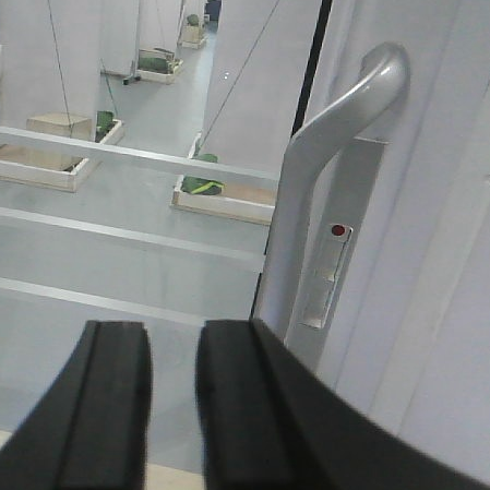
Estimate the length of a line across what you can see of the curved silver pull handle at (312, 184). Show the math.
Actual size ≈ 17.9 cm
Edge pixels: (257, 297), (382, 44)
Size in the image = √((382 - 257)² + (297 - 44)²) = 282 px
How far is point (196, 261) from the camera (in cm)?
42.5
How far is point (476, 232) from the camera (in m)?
0.363
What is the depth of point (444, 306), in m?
0.382
